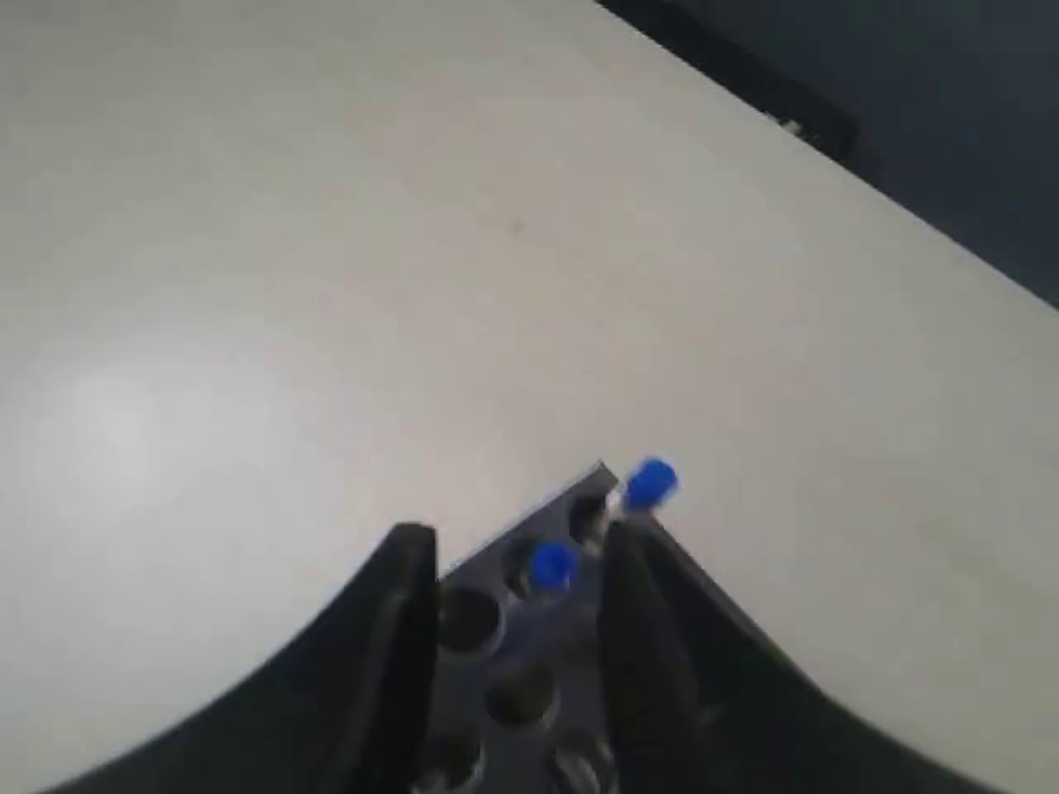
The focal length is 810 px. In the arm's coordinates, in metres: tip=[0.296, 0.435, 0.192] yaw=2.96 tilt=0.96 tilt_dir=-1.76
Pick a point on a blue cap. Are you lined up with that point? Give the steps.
Blue cap: at (649, 487)
Where the gripper would land if lowered straight down: (511, 742)
Error right in the image ≈ 0.038 m
Error up in the image ≈ 0.062 m
Image right, in the arm's axes = (cos(yaw), sin(yaw)) = (cos(2.96), sin(2.96)) = (-0.984, 0.181)
Image up, in the arm's axes = (-sin(yaw), cos(yaw)) = (-0.181, -0.984)
Move = error right * image right + error up * image up = 0.038 * (-0.984, 0.181) + 0.062 * (-0.181, -0.984) = (-0.049, -0.054) m
Target = tip + move = (0.296, 0.435) + (-0.049, -0.054) = (0.247, 0.381) m
Distance to move = sqrt((-0.049)^2 + (-0.054)^2) = 0.073 m
Lined up (within 0.02 m)? 0.073 >= 0.02, so no
